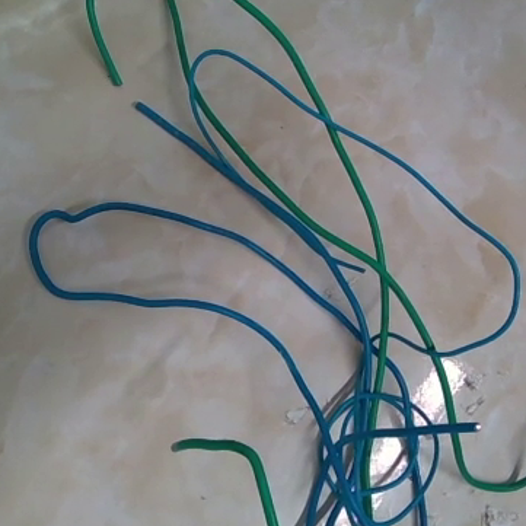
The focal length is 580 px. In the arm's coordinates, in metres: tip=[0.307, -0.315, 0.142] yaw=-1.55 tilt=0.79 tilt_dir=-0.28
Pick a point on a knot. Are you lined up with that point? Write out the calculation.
Knot: at (389, 446)
Going straight down, the gripper lands at: (165, 404)
Error right in the picture ≈ 0.090 m
Error up in the picture ≈ -0.015 m
Picture right, in the arm's axes = (cos(yaw), sin(yaw)) = (cos(-1.55), sin(-1.55)) = (0.021, -1.000)
Picture up, in the arm's axes = (-sin(yaw), cos(yaw)) = (1.000, 0.021)
Move = error right × picture right + error up × picture up = 0.090 × (0.021, -1.000) + (-0.015) × (1.000, 0.021) = (-0.013, -0.090) m
New position = tip + move = (0.307, -0.315) + (-0.013, -0.090) = (0.294, -0.405) m
Distance to move = √((-0.013)² + (-0.090)²) = 0.091 m
Lined up (within 0.02 m)? 0.091 ≥ 0.02, so no
